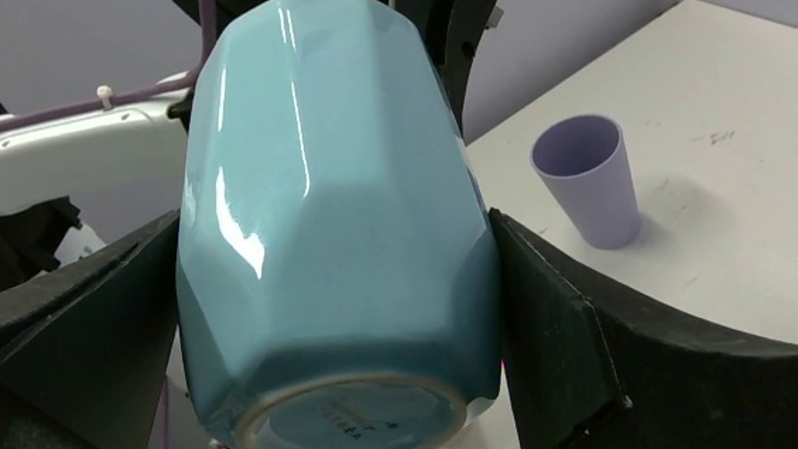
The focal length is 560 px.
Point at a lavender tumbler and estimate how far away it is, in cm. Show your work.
Position in the image: (579, 158)
Opposite edges: (570, 118), (598, 247)
Apparent size = sqrt((598 - 570)^2 + (247 - 118)^2) = 132 px
True size ≈ 14.1 cm
Depth = focal length * true size / apparent size = 560 * 14.1 / 132 = 59.8 cm
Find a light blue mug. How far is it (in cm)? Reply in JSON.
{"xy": [338, 268], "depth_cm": 10.4}
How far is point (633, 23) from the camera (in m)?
0.86
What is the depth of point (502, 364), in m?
0.13
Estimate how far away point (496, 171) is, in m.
0.76
